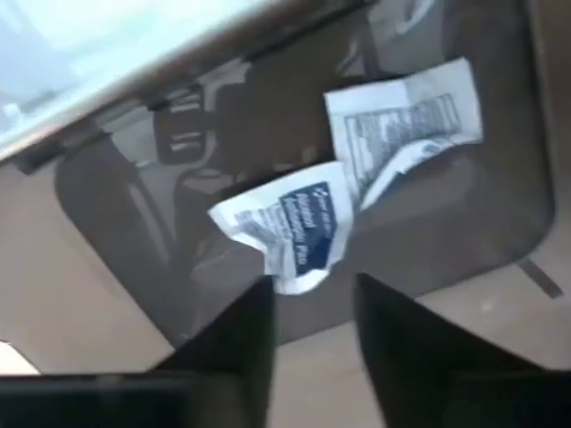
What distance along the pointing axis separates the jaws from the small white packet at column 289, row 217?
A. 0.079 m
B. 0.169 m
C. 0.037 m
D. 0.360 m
C. 0.037 m
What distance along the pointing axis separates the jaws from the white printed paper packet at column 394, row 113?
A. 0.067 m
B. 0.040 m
B. 0.040 m
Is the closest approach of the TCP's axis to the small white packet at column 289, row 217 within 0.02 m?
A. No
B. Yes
B. Yes
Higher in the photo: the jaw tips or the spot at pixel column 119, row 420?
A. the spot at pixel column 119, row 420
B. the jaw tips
B. the jaw tips
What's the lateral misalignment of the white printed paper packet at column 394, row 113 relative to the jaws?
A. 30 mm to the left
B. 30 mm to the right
B. 30 mm to the right
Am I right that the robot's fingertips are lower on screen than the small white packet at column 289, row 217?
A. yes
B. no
A. yes
